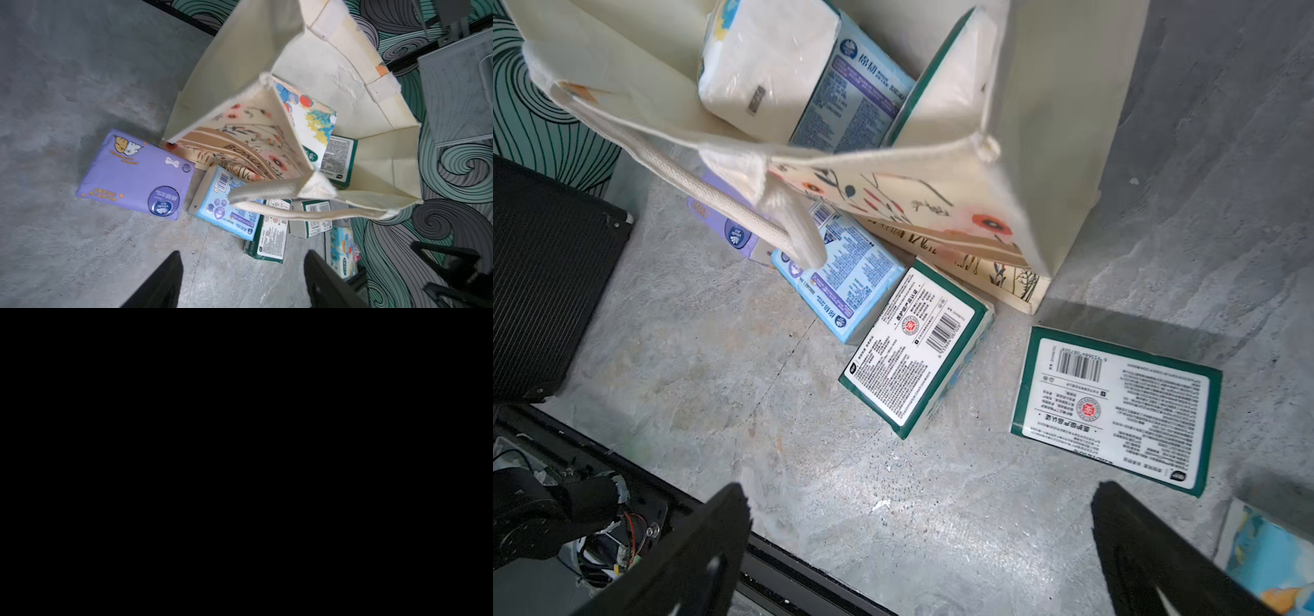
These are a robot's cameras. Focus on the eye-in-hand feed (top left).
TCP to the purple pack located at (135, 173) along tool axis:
15.8 cm.
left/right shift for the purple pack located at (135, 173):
16.0 cm to the left.
